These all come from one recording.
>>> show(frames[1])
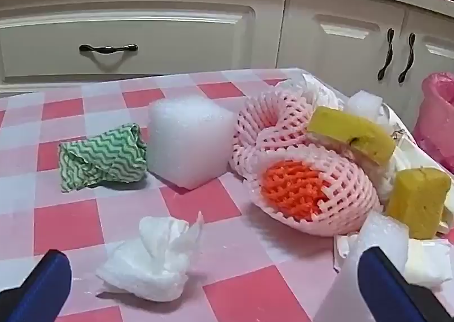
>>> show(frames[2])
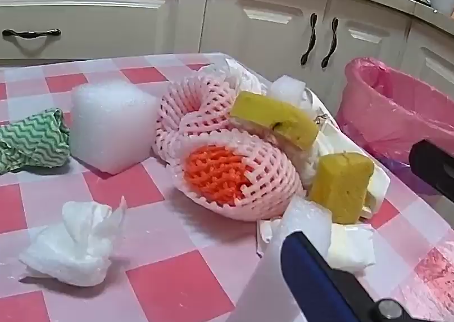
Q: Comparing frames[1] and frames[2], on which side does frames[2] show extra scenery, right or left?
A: right
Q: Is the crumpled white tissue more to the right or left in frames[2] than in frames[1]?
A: left
